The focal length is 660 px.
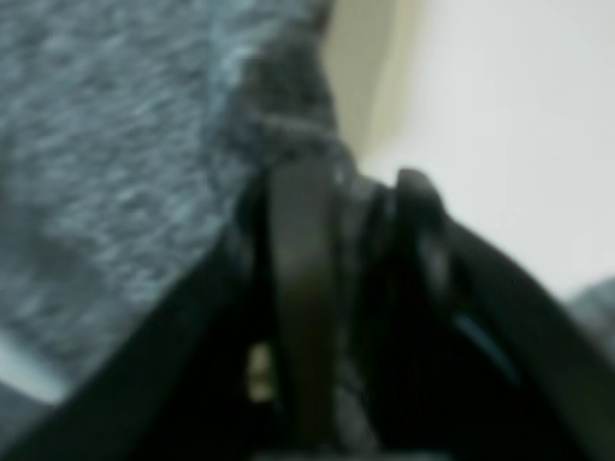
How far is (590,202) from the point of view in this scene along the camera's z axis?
10.7 centimetres

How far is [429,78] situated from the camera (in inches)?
4.70

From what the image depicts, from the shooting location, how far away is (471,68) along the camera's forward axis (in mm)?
118

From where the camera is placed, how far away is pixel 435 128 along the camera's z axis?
11.7 cm

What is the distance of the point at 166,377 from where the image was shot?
72 millimetres

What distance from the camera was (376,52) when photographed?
0.123m

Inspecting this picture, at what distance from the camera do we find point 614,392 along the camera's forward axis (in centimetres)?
6.5

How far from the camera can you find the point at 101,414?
0.067 m

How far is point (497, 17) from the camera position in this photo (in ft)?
0.390
